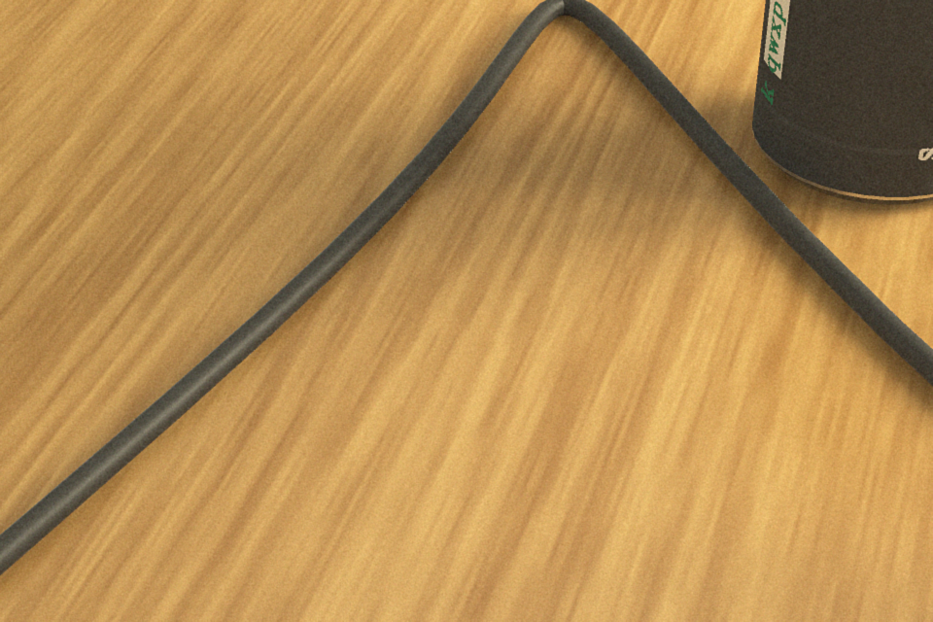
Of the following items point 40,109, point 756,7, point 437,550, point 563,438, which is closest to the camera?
point 437,550

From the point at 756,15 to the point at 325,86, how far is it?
0.137 metres

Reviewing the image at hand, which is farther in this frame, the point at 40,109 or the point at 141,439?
the point at 40,109

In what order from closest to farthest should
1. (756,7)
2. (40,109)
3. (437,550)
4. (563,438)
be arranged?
(437,550) → (563,438) → (40,109) → (756,7)

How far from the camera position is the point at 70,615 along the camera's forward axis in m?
0.417

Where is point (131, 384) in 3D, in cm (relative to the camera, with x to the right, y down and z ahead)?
(-7.8, 1.7, 47.8)

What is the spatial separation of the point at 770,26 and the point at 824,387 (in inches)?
4.31

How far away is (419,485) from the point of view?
451 mm

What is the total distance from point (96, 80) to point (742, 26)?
193 millimetres

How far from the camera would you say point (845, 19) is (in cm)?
51.4

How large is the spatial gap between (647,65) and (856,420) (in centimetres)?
15.8

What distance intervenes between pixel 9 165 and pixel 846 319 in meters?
0.225

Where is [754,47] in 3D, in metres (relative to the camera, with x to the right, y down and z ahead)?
(0.086, -0.078, 0.614)

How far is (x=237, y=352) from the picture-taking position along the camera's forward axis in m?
0.481

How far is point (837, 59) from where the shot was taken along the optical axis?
1.710ft

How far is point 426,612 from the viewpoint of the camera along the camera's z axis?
41.9 cm

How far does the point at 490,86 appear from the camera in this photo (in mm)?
581

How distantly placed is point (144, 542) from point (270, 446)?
40 millimetres

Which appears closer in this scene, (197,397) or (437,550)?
(437,550)

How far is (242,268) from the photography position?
517 mm

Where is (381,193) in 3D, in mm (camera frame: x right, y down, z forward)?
(-22, -30, 536)

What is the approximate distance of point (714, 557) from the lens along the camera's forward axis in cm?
43.3
